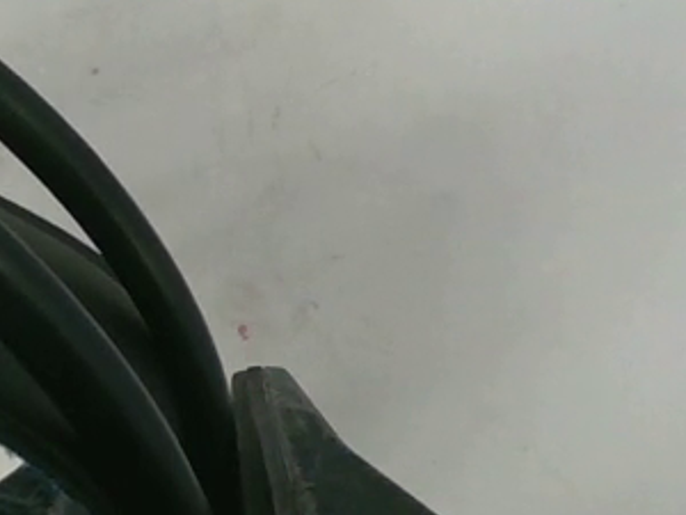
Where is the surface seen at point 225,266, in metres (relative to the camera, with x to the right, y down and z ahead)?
(-0.041, 0.003, 0.339)

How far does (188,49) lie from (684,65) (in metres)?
0.19

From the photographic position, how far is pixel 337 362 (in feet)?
1.16

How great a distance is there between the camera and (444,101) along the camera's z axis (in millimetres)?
360

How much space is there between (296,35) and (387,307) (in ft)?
0.33

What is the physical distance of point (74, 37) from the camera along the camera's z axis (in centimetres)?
32.1

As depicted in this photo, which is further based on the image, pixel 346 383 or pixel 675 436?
pixel 675 436

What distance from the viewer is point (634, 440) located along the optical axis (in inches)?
15.27

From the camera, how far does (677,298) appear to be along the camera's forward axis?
391 millimetres

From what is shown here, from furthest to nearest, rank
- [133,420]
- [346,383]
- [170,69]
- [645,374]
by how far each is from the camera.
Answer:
[645,374] > [346,383] > [170,69] > [133,420]

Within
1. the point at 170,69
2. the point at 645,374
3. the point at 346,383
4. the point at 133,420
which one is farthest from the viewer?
the point at 645,374

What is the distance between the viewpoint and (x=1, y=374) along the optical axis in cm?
8.1

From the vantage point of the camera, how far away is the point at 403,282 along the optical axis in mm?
358

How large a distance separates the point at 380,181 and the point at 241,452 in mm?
252

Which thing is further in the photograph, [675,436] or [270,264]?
[675,436]

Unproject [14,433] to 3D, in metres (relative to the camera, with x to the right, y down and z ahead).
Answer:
(-0.028, 0.015, 0.082)

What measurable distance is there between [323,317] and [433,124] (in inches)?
3.10

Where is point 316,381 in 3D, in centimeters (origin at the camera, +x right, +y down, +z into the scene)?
(-1.0, 4.3, 35.0)

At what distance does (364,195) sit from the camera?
0.35m

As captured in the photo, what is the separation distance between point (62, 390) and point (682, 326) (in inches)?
13.61

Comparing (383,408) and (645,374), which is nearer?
(383,408)

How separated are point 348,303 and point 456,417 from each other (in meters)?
0.06

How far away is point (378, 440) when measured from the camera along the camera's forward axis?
35.8 centimetres
